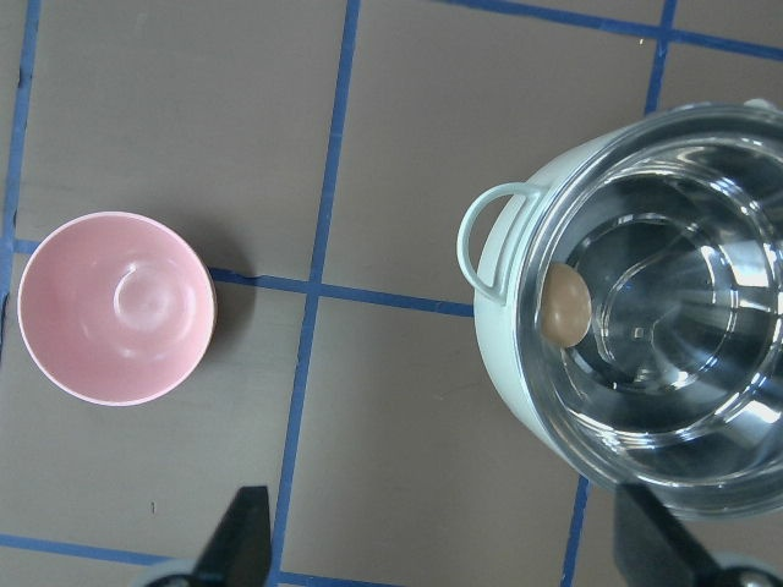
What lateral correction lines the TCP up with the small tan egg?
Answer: 103mm to the right.
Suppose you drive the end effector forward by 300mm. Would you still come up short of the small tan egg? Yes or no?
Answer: No.
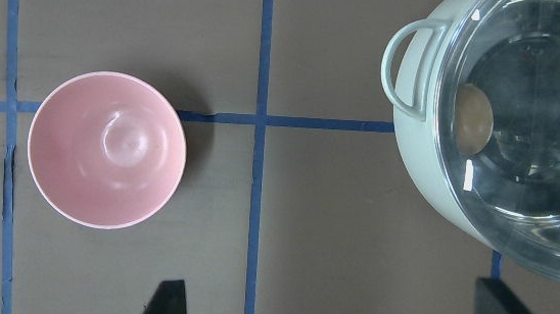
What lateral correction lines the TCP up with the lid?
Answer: 196mm to the right.
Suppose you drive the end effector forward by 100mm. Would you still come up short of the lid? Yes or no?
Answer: Yes.
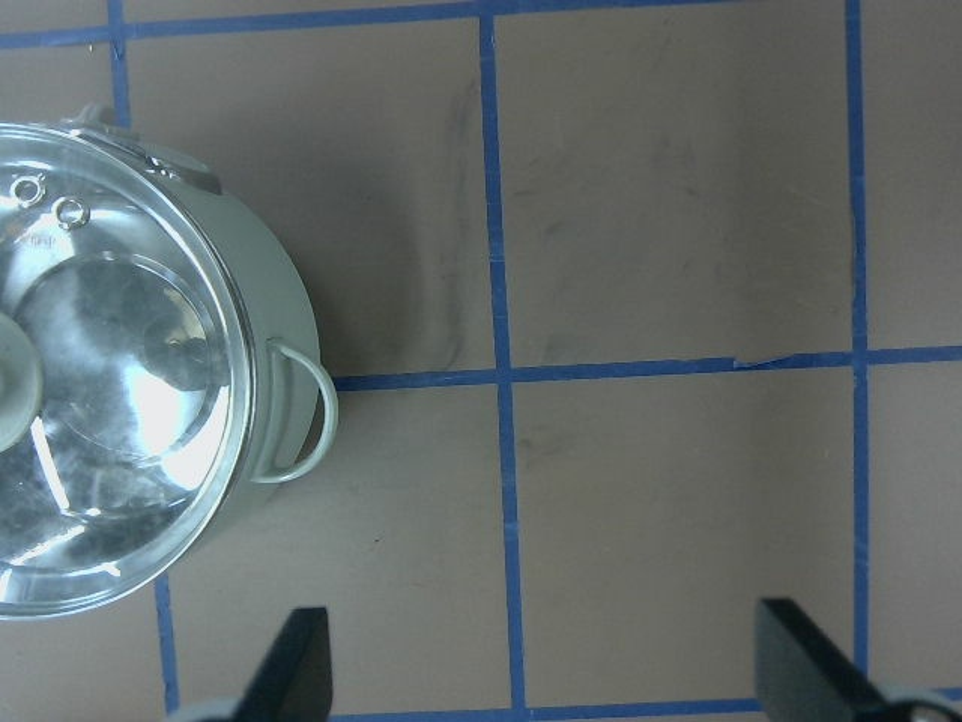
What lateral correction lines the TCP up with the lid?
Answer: 199mm to the left.
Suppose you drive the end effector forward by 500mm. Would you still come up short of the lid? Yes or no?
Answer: No.
